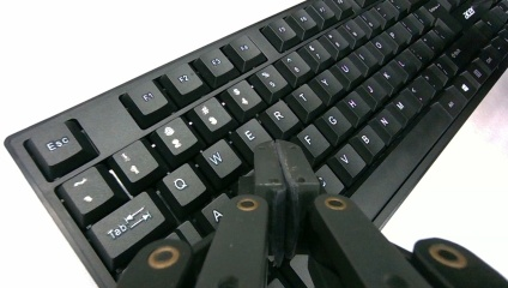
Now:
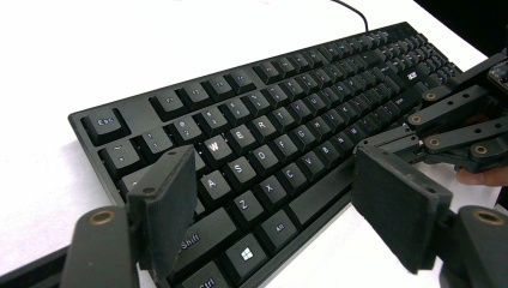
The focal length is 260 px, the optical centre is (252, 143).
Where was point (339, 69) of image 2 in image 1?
[375, 16]
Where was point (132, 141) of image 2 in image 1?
[100, 165]
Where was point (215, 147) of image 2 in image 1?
[217, 158]
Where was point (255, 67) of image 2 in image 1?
[263, 29]
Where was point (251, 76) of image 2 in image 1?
[258, 42]
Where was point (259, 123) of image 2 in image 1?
[275, 112]
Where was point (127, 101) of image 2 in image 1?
[88, 105]
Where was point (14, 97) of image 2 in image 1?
out of view
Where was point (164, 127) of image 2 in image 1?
[144, 139]
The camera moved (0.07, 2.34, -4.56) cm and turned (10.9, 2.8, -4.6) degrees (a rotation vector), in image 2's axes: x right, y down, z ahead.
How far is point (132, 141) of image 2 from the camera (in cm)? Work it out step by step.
In image 1: (100, 165)
Lens distortion: small
With the camera's turn undone = (100, 165) rotated by (-10.9, -2.8, 4.6) degrees = (74, 204)
Disparity in y = 204 - 141 = 63 px
Pixels from centre = 204 - 143 = 61 px
Depth = (focal length * move down - pixels from centre * move ahead) / disparity = (260 * 2.34 - 61 * (-4.56)) / 63 = (608.4 - (-278.16)) / 63 = 886.56 / 63 = 14.1 cm
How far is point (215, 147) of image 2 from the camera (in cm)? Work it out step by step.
In image 1: (217, 158)
Lens distortion: small
With the camera's turn undone = (217, 158) rotated by (-10.9, -2.8, 4.6) degrees = (200, 206)
Disparity in y = 206 - 147 = 59 px
Pixels from centre = 206 - 143 = 63 px
Depth = (focal length * move down - pixels from centre * move ahead) / disparity = (260 * 2.34 - 63 * (-4.56)) / 59 = (608.4 - (-287.28)) / 59 = 895.68 / 59 = 15.2 cm
